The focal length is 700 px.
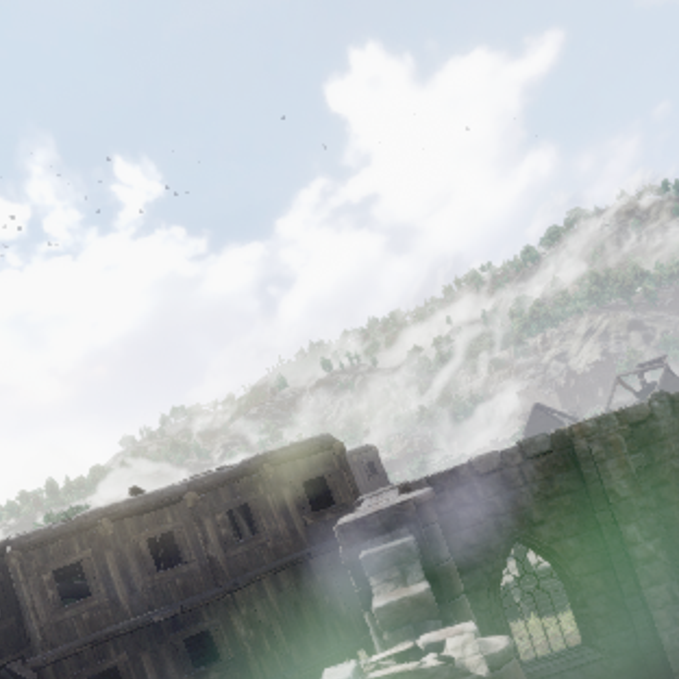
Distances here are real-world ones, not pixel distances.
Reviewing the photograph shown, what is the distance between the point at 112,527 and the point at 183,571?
2.12 m

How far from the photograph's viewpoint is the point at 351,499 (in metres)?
19.6

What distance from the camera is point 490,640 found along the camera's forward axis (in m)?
5.51

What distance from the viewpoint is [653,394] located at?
15.5 meters

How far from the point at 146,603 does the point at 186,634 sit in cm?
127

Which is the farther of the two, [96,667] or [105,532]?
[105,532]

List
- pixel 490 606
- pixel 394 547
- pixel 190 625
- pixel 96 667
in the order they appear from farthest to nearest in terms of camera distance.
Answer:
pixel 190 625 → pixel 96 667 → pixel 490 606 → pixel 394 547

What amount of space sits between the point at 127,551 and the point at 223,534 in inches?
96.9

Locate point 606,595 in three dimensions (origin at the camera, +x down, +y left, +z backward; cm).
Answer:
(575, -597, -1451)

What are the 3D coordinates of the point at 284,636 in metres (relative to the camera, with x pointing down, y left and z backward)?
(8.06, 1.50, -17.62)

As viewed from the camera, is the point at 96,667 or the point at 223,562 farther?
the point at 223,562

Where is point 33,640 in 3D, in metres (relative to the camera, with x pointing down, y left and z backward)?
(7.28, 7.33, -15.87)

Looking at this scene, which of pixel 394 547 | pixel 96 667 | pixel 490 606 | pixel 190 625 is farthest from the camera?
pixel 190 625

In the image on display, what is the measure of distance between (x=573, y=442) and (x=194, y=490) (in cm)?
978

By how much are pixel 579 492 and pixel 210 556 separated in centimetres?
956

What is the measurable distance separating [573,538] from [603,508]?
3.14ft

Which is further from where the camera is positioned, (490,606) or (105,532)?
(105,532)

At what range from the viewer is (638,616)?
46.4 ft

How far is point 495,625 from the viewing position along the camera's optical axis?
14.6 m

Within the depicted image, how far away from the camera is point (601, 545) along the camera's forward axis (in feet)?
48.3

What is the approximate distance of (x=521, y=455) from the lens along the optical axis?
49.9ft

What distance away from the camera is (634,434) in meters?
15.1

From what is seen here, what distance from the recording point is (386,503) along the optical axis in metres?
11.0
